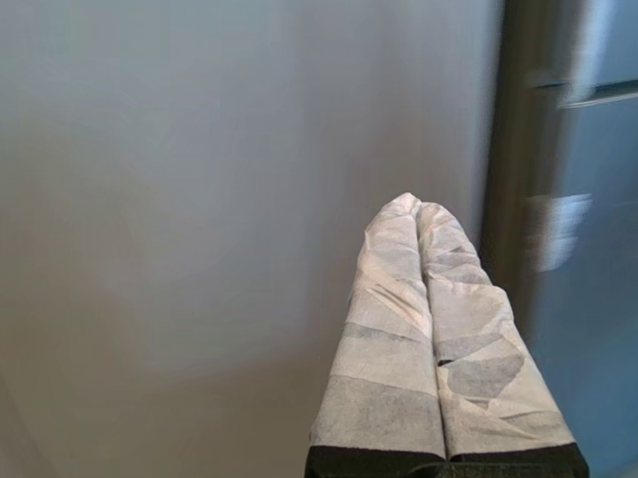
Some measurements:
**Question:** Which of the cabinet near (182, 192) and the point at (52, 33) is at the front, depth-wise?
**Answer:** point at (52, 33)

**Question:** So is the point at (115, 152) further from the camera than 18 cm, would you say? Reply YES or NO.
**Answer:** YES

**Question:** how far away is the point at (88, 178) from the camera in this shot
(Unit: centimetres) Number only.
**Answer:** 43.7

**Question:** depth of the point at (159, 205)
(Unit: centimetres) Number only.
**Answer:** 46.4

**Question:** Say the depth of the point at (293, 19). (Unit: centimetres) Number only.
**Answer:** 42.7

